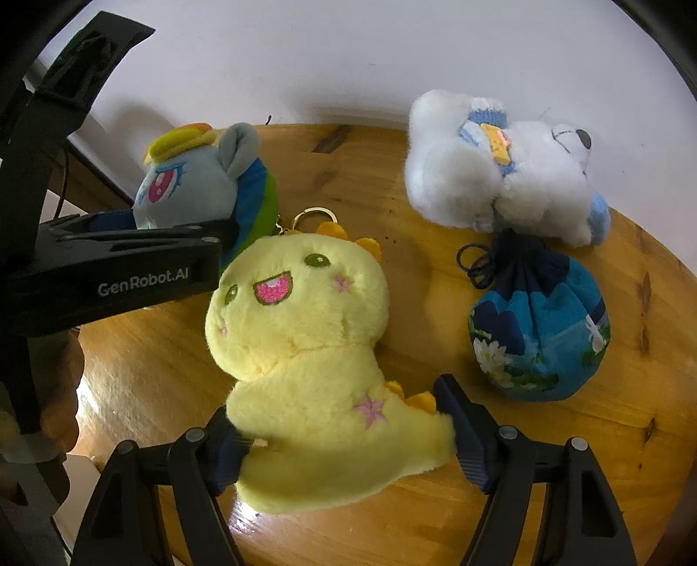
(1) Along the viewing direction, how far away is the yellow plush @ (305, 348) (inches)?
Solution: 3.4in.
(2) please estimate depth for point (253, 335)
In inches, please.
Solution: 3.4in.
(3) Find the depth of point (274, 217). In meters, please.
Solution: 0.159m.
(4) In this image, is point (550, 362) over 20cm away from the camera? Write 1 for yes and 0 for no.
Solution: 0
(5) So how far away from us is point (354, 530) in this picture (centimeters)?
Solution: 10.1cm.
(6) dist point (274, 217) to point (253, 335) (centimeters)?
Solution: 9.8cm.
